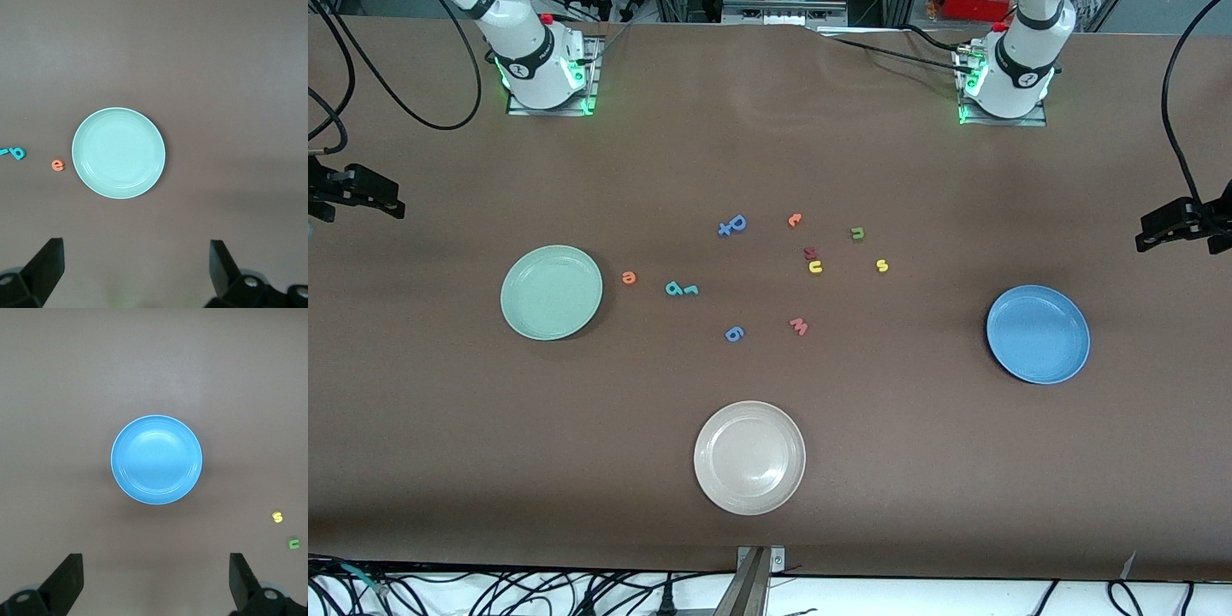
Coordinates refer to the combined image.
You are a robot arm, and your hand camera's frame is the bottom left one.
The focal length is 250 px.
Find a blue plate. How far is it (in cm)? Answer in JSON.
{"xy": [157, 459], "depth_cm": 56.1}
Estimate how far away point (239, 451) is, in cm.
57.0
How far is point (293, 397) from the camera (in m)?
0.553
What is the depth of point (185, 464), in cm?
56.4
